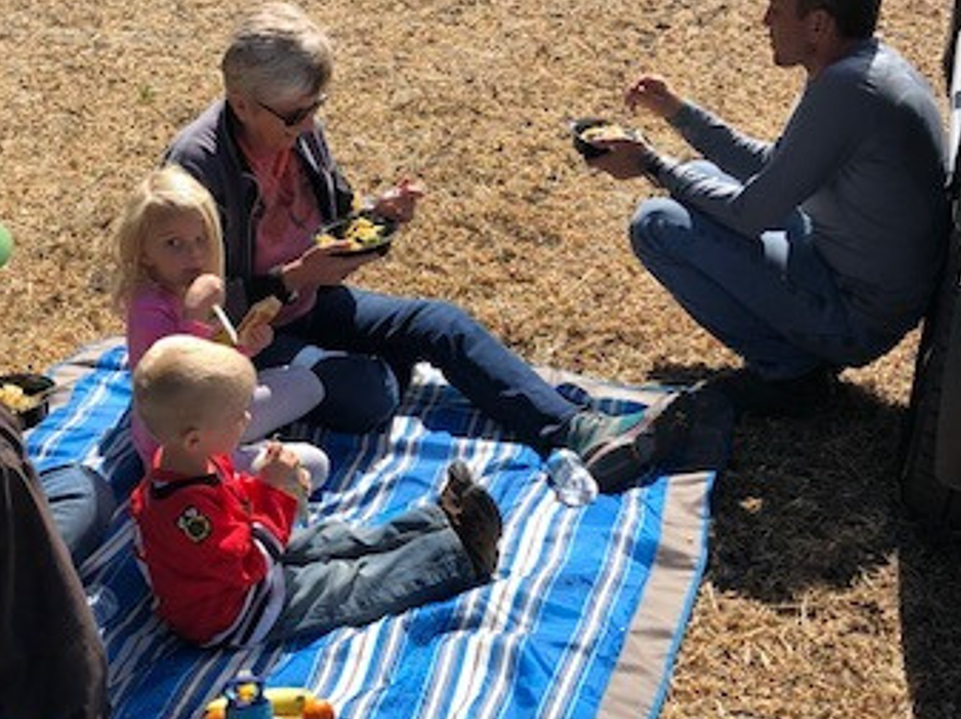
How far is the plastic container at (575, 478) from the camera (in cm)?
381.1
